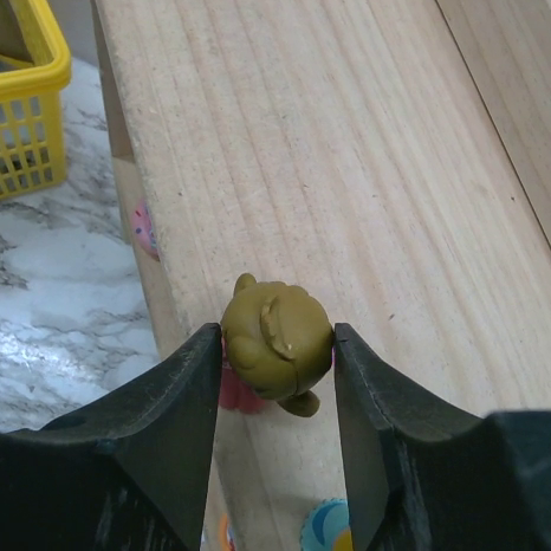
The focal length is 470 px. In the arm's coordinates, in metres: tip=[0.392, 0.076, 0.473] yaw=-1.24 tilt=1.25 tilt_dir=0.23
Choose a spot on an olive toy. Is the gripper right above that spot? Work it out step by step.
Olive toy: at (276, 329)
Going straight down, the gripper lands at: (277, 331)
Gap right in the image ≈ -0.004 m
Gap up in the image ≈ -0.004 m
Image right, in the arm's axes = (cos(yaw), sin(yaw)) = (cos(-1.24), sin(-1.24)) = (0.325, -0.946)
Image up, in the arm's axes = (-sin(yaw), cos(yaw)) = (0.946, 0.325)
Move = gap right × image right + gap up × image up = -0.004 × (0.325, -0.946) + (-0.004) × (0.946, 0.325) = (-0.005, 0.002) m
Target = tip + move = (0.392, 0.076) + (-0.005, 0.002) = (0.387, 0.078) m
Distance to move = √((-0.005)² + 0.002²) = 0.005 m
Lined up (within 0.02 m)? 0.005 < 0.02, so yes
